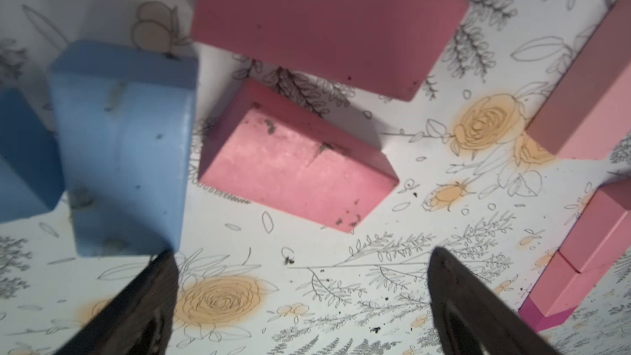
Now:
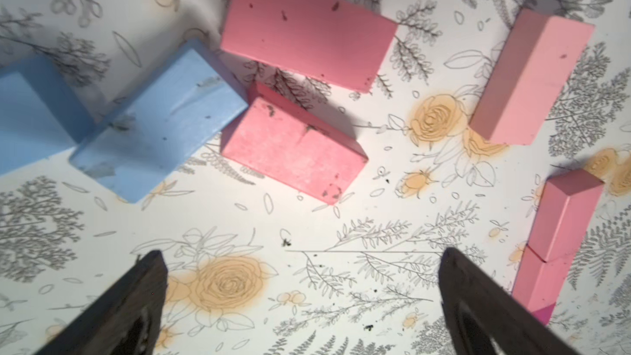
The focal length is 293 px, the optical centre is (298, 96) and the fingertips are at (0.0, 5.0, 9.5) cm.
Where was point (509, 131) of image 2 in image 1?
[583, 146]
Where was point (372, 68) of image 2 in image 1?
[423, 68]
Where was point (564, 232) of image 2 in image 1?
[609, 245]
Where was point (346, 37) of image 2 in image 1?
[390, 23]
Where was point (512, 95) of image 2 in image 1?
[600, 102]
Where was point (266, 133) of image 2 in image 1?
[263, 155]
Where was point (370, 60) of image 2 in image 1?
[420, 57]
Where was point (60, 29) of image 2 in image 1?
out of view
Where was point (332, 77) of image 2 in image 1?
[362, 81]
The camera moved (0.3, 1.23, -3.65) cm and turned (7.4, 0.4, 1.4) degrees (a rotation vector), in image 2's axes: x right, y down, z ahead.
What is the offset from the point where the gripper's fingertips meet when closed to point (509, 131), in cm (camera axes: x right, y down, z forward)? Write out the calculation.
In image 1: (583, 146)
Lens distortion: small
Without the rotation = (583, 146) rotated by (-7.4, -0.4, -1.4) degrees = (589, 178)
Shift in x = 589 - 509 = 80 px
Pixels from centre = 589 - 298 = 291 px
Depth = (focal length * move right - pixels from centre * move ahead) / shift = (293 * 0.3 - 291 * (-3.65)) / 80 = (87.9 - (-1062.15)) / 80 = 1150.05 / 80 = 14.4 cm
Right of the camera = (x - centre x) * depth / focal length = (509 - 298) * 14.4 / 293 = 10.4 cm
Down from the camera = (y - centre y) * depth / focal length = (131 - 96) * 14.4 / 293 = 1.7 cm
Offset = (right, down, depth) - fingertips = (10.4, 1.7, 14.4) - (0.0, 5.0, 9.5) = (10.4, -3.3, 4.9) cm
If I closed now, would that point be between the fingertips? no
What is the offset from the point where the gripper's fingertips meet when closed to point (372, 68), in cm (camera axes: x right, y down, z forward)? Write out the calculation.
In image 1: (423, 68)
Lens distortion: small
Without the rotation = (423, 68) rotated by (-7.4, -0.4, -1.4) degrees = (420, 103)
Shift in x = 420 - 372 = 48 px
Pixels from centre = 420 - 298 = 122 px
Depth = (focal length * move right - pixels from centre * move ahead) / shift = (293 * 0.3 - 122 * (-3.65)) / 48 = (87.9 - (-445.3)) / 48 = 533.2 / 48 = 11.1 cm
Right of the camera = (x - centre x) * depth / focal length = (372 - 298) * 11.1 / 293 = 2.8 cm
Down from the camera = (y - centre y) * depth / focal length = (68 - 96) * 11.1 / 293 = -1.1 cm
Offset = (right, down, depth) - fingertips = (2.8, -1.1, 11.1) - (0.0, 5.0, 9.5) = (2.8, -6.1, 1.6) cm
If I closed now, would that point be between the fingertips? no
